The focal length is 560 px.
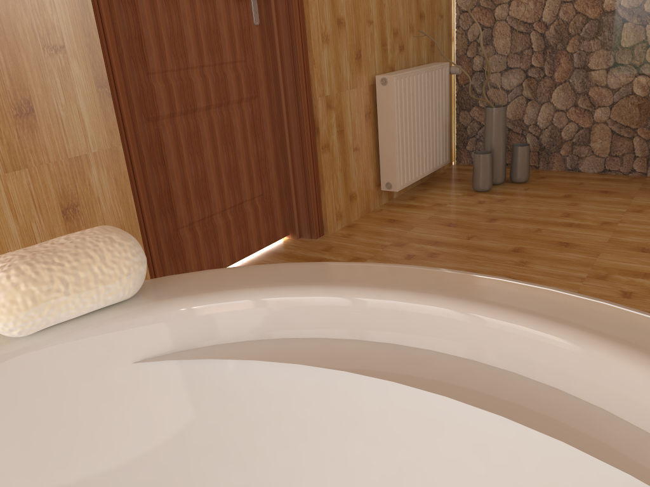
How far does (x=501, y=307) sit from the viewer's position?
1.67ft

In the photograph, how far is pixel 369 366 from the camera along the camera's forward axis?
53 cm

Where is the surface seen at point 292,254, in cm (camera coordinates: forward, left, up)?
(255, 15, -5)

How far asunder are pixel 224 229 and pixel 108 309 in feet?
5.96

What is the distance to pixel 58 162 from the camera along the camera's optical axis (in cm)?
159

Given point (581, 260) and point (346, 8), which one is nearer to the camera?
point (581, 260)

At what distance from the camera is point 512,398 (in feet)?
1.54

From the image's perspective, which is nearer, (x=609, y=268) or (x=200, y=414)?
(x=200, y=414)

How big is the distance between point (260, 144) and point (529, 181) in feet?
5.63

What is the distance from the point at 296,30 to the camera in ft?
7.79

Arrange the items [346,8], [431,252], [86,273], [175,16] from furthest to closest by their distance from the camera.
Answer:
1. [346,8]
2. [431,252]
3. [175,16]
4. [86,273]

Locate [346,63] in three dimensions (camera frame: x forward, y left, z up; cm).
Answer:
(266, -10, 85)

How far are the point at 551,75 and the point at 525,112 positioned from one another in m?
0.26

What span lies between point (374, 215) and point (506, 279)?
242 cm

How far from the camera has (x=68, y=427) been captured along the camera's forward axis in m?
0.56

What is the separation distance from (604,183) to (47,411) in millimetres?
3238

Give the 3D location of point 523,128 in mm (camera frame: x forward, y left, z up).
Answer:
(3495, -1235, 715)

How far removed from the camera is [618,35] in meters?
3.04

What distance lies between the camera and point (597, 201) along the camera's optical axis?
2.89 meters

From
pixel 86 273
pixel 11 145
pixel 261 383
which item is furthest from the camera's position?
pixel 11 145

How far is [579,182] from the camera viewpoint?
10.6 ft

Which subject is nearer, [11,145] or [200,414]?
[200,414]

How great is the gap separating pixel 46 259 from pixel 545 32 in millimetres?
3356
